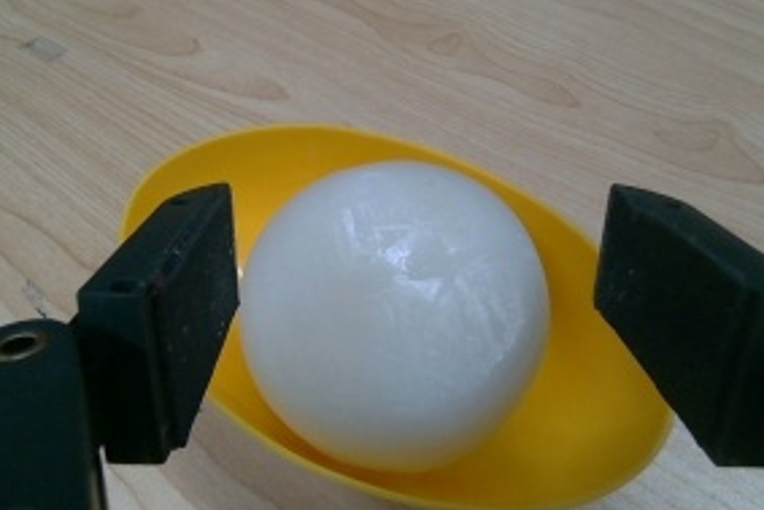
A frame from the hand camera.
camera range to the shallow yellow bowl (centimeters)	12
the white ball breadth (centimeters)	6
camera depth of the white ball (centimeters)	11
